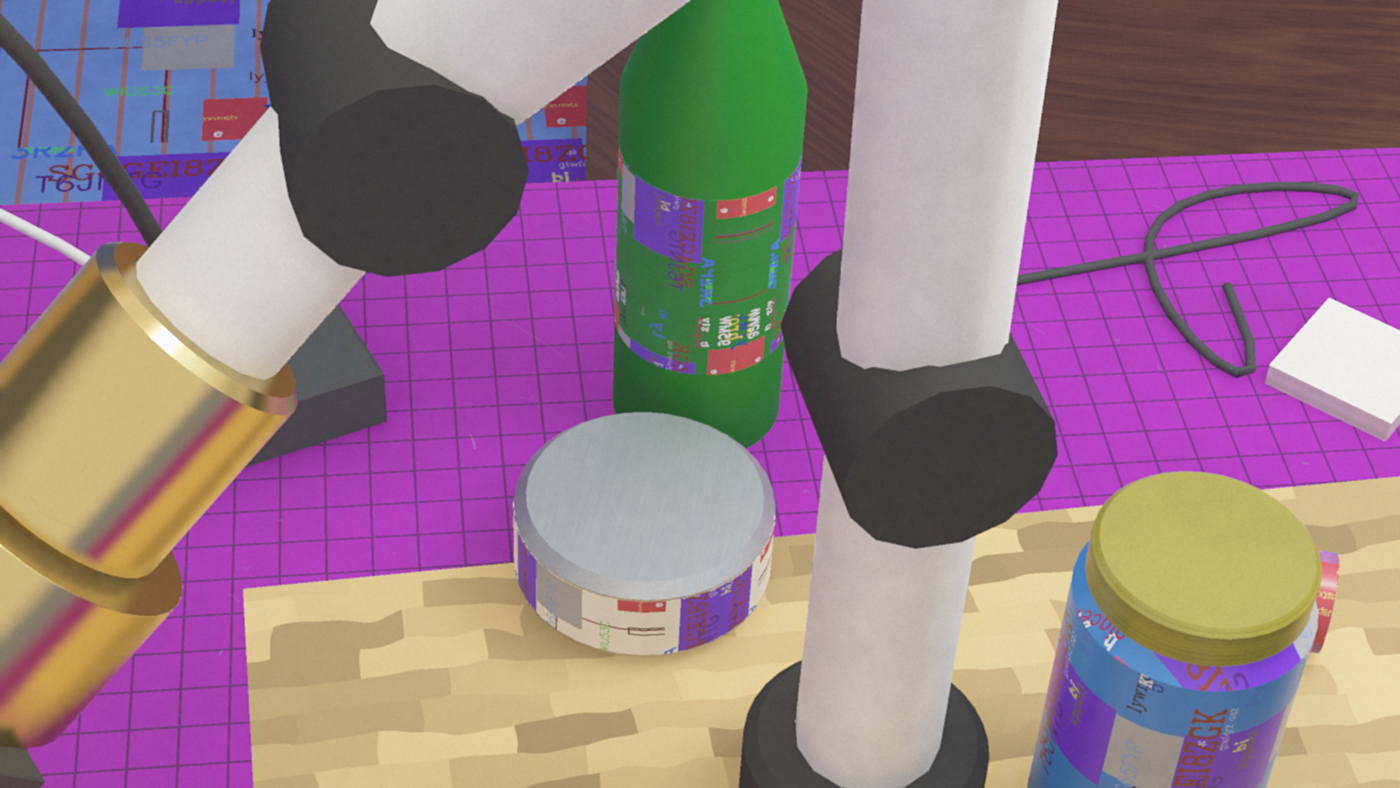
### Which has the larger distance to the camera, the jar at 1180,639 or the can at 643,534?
can

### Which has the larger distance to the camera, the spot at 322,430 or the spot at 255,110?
spot at 255,110

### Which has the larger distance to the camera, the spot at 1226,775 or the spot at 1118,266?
spot at 1118,266

